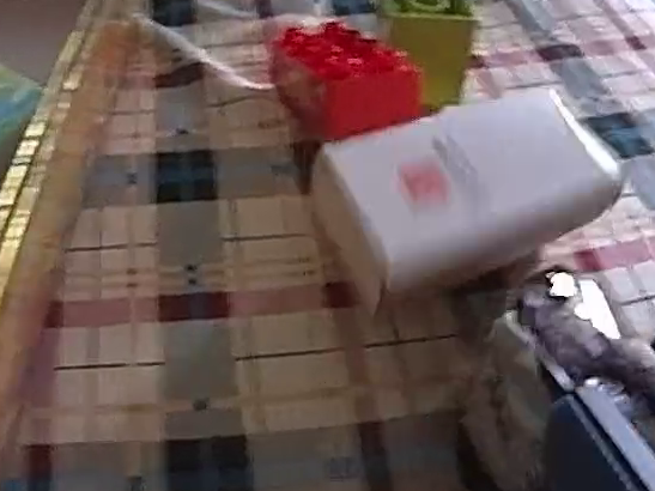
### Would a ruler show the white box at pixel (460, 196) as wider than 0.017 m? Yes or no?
Yes

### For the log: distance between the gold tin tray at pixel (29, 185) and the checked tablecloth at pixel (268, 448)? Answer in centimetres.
8.7 cm or so.

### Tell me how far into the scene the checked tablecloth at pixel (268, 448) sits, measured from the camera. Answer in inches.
The checked tablecloth at pixel (268, 448) sits about 6.8 in away.

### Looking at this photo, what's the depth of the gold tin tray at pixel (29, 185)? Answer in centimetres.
Around 17.2 cm.

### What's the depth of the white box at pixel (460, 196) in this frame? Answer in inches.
About 6.8 in.

